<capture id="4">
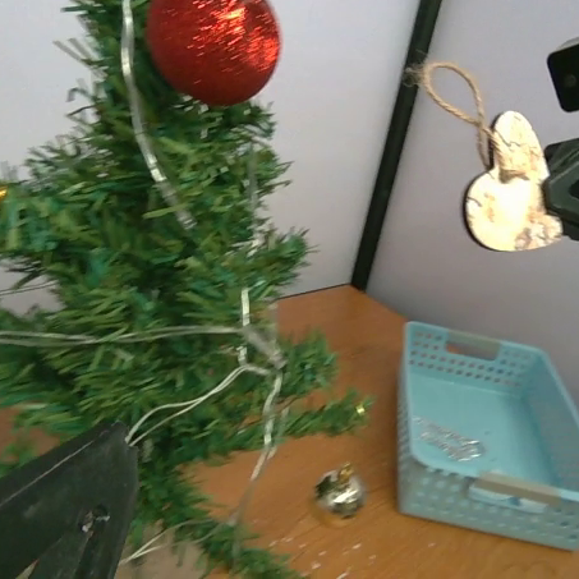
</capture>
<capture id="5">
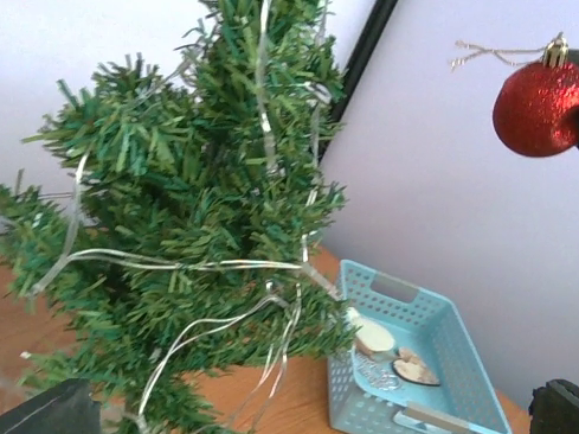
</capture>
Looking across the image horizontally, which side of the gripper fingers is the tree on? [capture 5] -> left
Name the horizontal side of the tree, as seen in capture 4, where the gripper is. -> right
